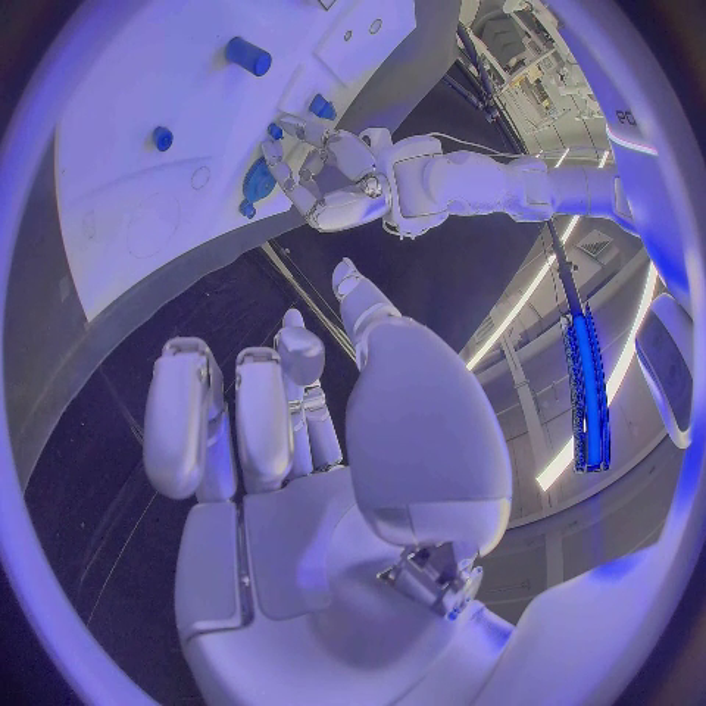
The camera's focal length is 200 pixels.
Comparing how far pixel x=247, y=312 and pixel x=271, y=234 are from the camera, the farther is pixel x=247, y=312.
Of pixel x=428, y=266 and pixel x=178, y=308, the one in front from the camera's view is pixel x=178, y=308.
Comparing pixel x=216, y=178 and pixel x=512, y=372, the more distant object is pixel x=512, y=372.
